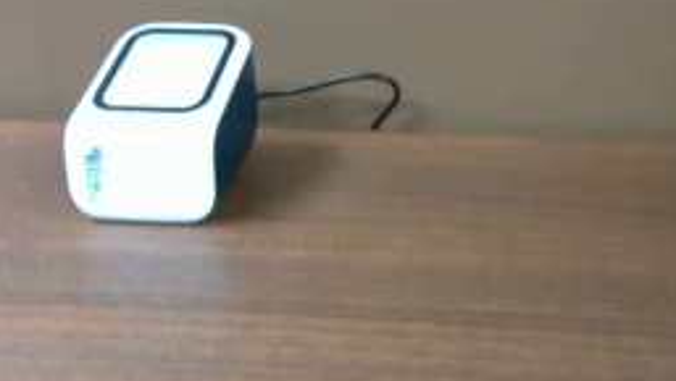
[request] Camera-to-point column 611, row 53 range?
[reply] 23.2 inches
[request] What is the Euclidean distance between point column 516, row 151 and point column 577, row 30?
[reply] 3.8 inches
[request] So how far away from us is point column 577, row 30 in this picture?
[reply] 23.2 inches
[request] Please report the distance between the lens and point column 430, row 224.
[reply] 20.3 inches
